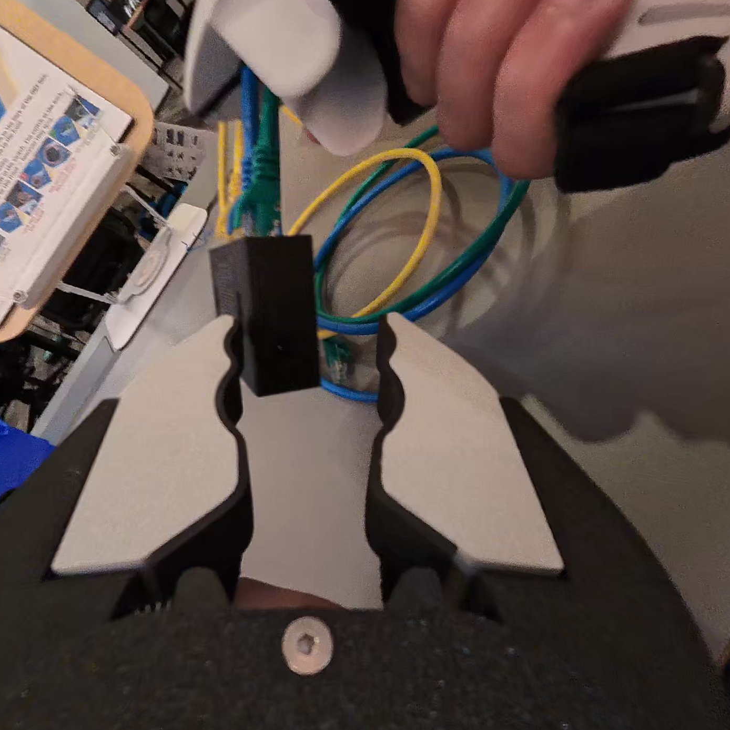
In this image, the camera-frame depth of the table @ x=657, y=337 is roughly 17.1 centimeters.
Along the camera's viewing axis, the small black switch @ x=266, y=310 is 13.0 centimeters out.
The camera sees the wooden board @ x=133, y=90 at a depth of 43.3 centimeters.
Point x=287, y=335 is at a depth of 13.4 centimeters.
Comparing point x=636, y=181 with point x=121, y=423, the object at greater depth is point x=636, y=181.
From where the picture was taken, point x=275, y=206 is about 14.1 centimeters away.
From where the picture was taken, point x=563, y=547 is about 6.8 centimeters away.
